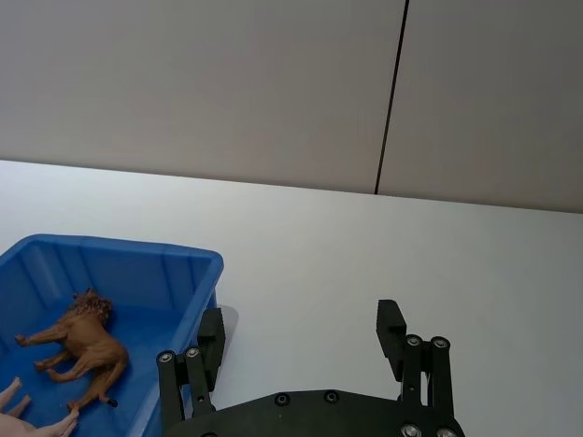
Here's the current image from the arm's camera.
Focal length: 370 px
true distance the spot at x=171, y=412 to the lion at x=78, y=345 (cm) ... 19.8
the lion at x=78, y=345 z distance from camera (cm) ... 27.9
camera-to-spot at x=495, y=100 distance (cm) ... 43.6
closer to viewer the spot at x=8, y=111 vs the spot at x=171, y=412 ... spot at x=171, y=412
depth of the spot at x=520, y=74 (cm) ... 41.5
